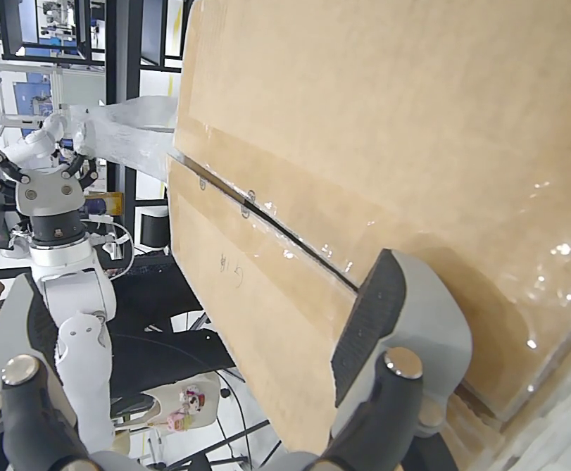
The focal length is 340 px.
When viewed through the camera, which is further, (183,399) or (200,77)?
(183,399)

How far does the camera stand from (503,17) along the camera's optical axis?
0.086 metres

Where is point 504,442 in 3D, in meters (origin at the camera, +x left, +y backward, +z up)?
(-0.055, -0.092, -0.052)

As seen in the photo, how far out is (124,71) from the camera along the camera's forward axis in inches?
24.62

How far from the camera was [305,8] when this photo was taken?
0.143 metres

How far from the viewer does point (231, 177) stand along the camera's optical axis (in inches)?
8.17

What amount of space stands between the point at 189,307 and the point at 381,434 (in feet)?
3.130

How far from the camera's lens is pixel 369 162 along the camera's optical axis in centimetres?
12.2

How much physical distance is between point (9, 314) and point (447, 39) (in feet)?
0.471

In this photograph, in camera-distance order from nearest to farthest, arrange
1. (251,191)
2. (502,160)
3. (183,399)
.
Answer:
(502,160), (251,191), (183,399)

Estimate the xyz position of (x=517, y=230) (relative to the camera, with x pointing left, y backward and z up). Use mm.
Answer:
(-52, -86, 1)

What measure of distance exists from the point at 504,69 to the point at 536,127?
0.016 meters

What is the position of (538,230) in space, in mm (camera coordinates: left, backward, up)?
(-55, -83, 1)

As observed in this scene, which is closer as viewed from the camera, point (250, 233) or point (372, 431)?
point (372, 431)

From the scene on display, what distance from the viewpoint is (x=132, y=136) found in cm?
34.2

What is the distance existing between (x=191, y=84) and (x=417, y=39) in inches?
7.48

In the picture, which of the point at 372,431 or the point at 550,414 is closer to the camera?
the point at 372,431

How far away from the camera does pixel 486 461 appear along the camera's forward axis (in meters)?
0.095

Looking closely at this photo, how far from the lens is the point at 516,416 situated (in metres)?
0.090

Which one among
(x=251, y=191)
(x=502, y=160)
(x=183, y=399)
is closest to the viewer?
(x=502, y=160)

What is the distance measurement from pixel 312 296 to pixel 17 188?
14.06 inches

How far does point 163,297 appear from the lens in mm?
886
